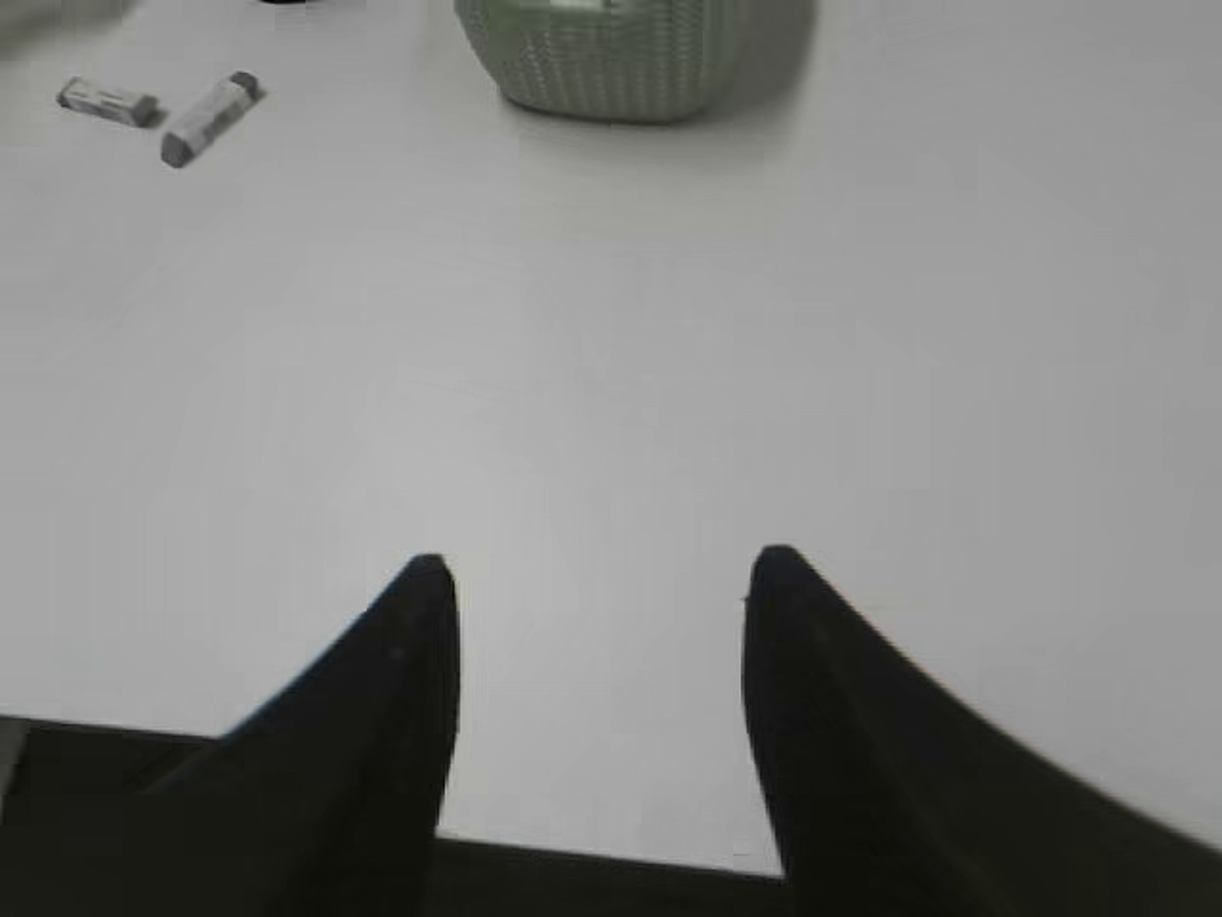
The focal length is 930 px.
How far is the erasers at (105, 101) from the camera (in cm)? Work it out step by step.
Physical size ≈ 5.7 cm
Edges: (59, 90), (161, 116)
Size in the image = √((161 − 59)² + (116 − 90)²) = 105 px
Distance from the camera = focal length × physical size ÷ size in the image = 930 × 5.7 ÷ 105 = 50.5 cm
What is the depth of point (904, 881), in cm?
6.7
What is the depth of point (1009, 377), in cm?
38.7
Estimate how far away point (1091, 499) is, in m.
0.36
